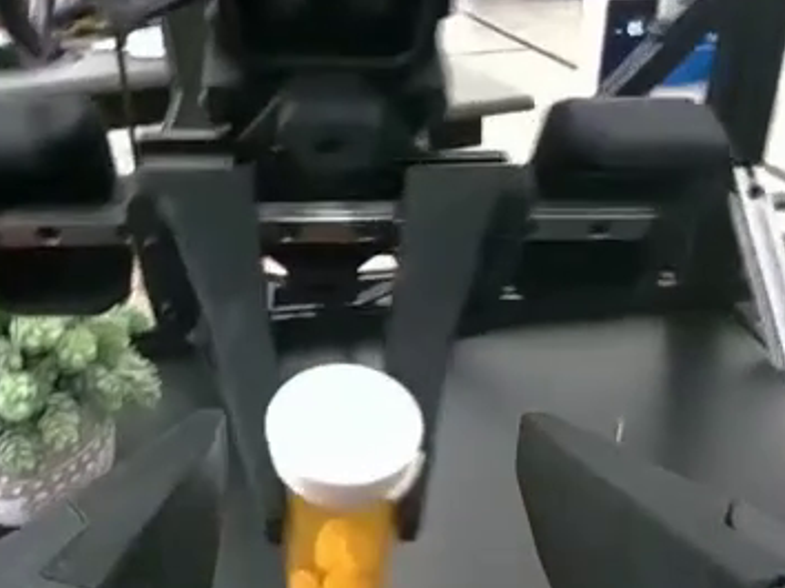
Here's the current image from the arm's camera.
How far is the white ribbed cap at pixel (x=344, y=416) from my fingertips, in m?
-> 0.015 m
